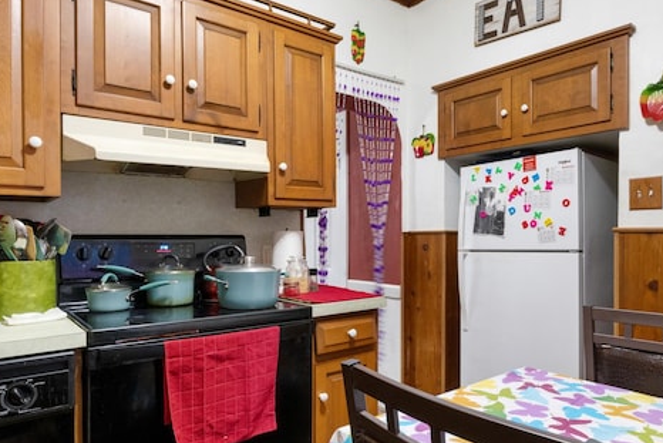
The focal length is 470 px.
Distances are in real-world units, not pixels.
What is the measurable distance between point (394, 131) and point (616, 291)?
1.74 m

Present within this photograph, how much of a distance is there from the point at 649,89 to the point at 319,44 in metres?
1.52

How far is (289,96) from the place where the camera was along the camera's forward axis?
87.7 inches

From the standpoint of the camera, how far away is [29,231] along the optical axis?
166cm

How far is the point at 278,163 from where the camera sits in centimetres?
218

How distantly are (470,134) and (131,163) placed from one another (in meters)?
1.88

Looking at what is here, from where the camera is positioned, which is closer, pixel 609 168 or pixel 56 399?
pixel 56 399

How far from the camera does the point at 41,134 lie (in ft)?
5.49

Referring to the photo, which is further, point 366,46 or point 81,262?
point 366,46

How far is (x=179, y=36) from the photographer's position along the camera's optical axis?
6.39 feet

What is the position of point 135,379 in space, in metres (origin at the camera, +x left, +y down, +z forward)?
(0.60, 0.49, 1.47)

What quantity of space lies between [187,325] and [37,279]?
0.52m

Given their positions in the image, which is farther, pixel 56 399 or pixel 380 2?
pixel 380 2

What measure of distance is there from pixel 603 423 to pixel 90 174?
204cm

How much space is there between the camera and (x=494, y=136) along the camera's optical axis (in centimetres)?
266

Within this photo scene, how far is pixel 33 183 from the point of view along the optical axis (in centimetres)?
165

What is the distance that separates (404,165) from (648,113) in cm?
151

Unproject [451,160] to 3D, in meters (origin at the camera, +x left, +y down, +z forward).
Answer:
(-0.77, -0.39, 3.00)

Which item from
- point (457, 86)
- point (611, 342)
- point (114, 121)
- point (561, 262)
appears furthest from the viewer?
point (457, 86)

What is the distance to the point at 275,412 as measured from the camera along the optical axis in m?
1.73

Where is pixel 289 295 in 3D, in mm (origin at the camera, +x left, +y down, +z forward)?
(192, 348, 2209)

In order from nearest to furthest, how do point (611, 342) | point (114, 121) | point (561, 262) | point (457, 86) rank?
point (611, 342)
point (114, 121)
point (561, 262)
point (457, 86)

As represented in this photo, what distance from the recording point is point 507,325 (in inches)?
95.7
